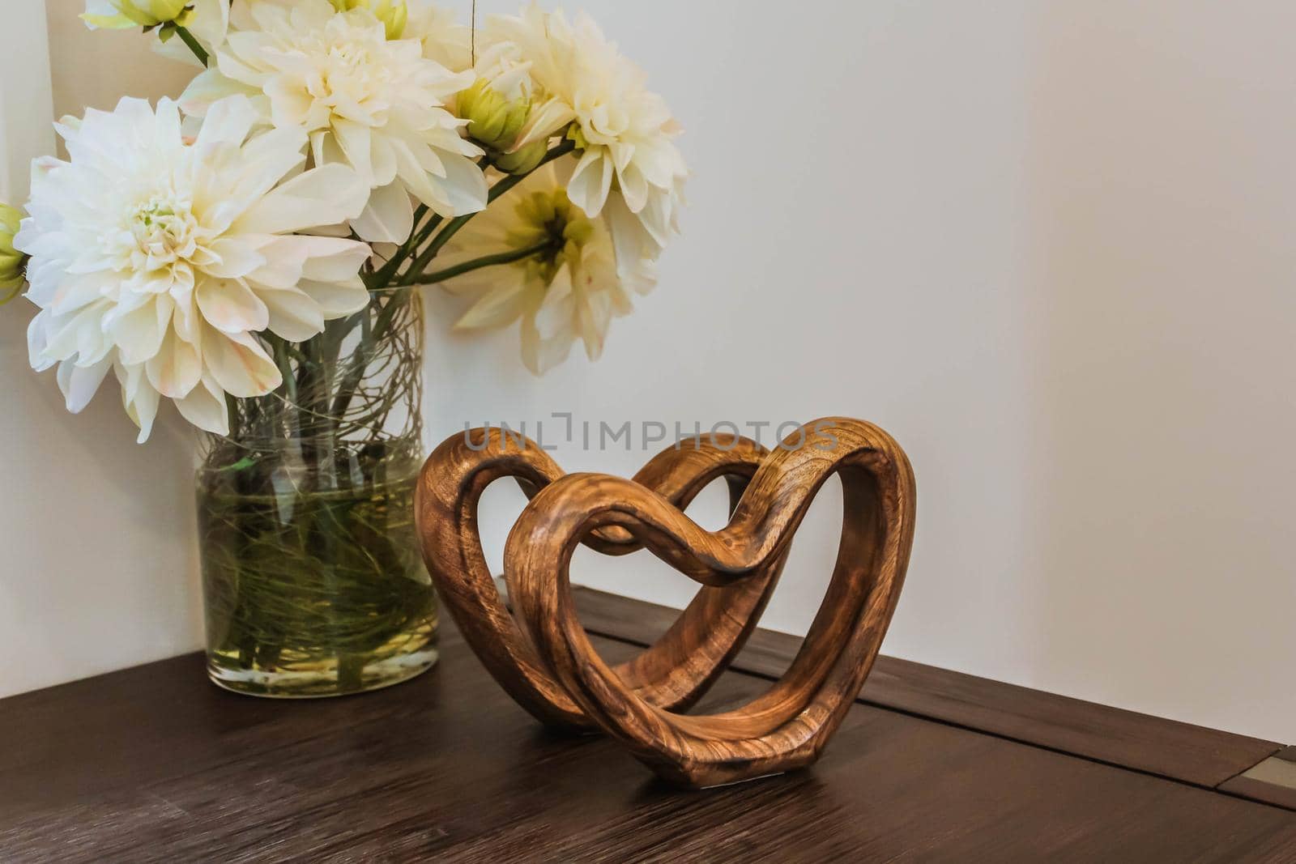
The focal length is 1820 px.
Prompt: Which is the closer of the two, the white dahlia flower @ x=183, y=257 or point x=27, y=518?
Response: the white dahlia flower @ x=183, y=257

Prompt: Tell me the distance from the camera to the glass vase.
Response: 98.5 cm

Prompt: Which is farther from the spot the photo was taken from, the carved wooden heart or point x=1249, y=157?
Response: point x=1249, y=157

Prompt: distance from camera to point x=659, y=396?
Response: 125.3 cm

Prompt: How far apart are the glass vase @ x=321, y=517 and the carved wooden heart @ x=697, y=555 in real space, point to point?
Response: 24.5 cm

